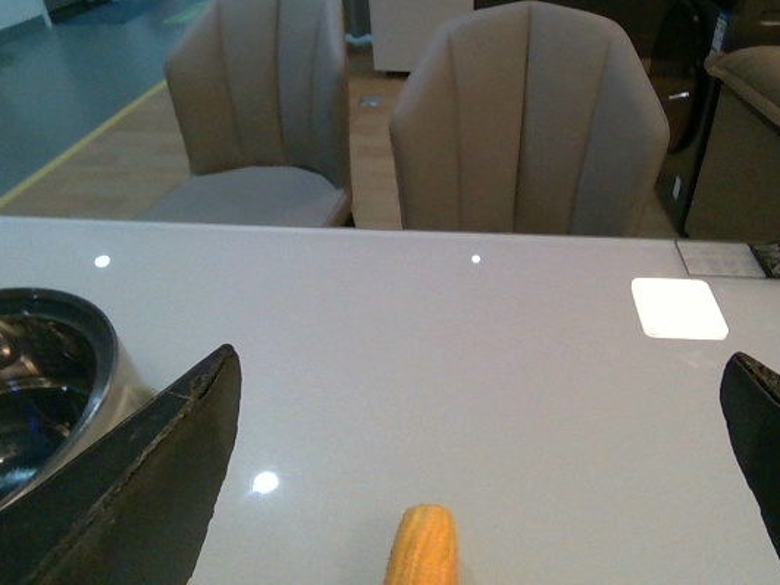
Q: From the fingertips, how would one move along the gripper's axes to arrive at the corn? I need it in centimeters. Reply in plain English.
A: The fingertips will meet the corn after a gripper-frame move of 1.3 centimeters left, 28.1 centimeters down and 14.2 centimeters forward.
